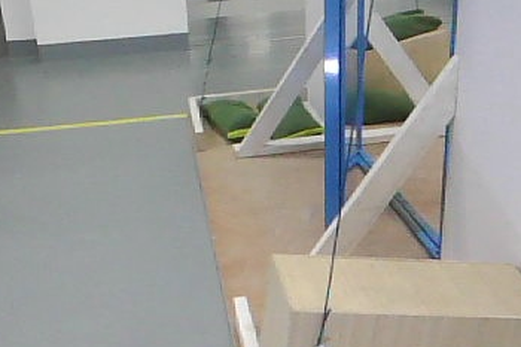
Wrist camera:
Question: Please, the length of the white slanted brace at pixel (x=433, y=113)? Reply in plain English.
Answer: Measured end to end, the white slanted brace at pixel (x=433, y=113) is approximately 47 centimetres.

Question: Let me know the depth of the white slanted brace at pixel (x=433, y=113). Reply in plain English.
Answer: Along the camera's viewing axis, the white slanted brace at pixel (x=433, y=113) is 172 centimetres out.

